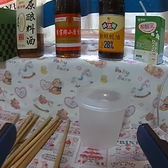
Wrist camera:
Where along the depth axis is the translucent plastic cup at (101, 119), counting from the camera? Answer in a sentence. Relative to the camera, the translucent plastic cup at (101, 119) sits at a depth of 8.5 inches.
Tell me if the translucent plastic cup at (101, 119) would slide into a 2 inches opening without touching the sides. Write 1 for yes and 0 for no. 0
